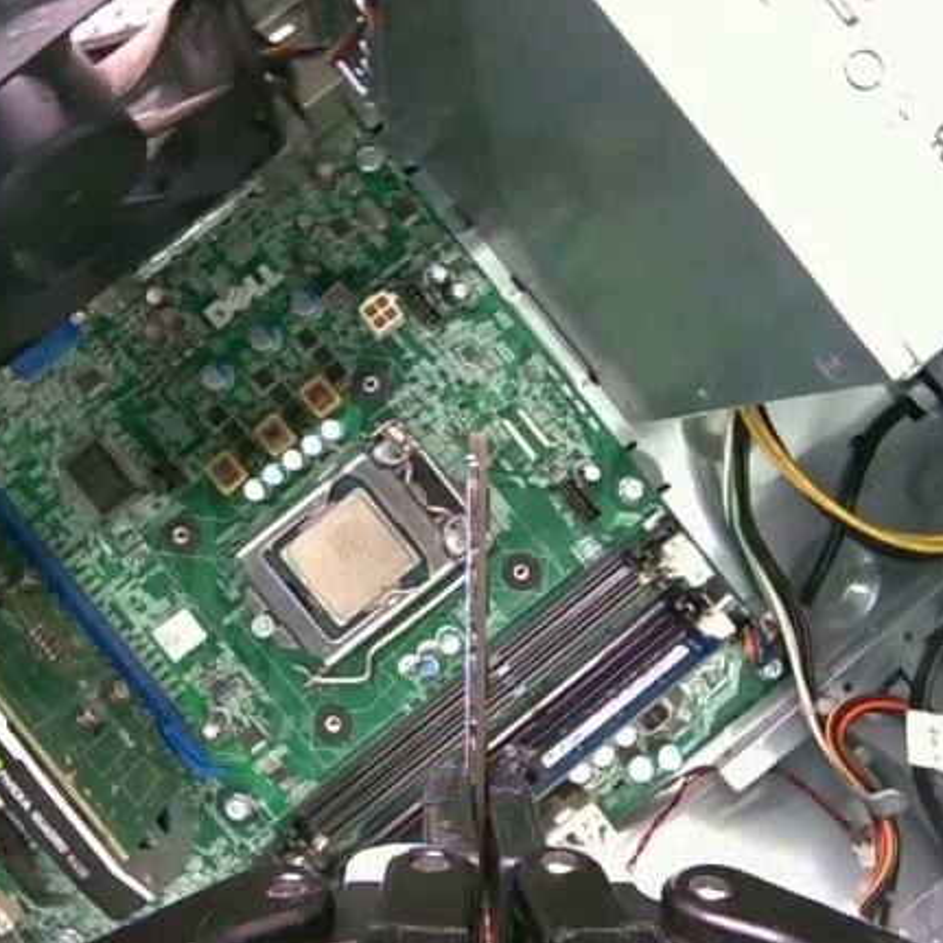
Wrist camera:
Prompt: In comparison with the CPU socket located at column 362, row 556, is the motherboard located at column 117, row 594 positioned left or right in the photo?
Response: Left.

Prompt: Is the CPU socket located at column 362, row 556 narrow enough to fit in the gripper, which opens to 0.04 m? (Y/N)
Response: N.

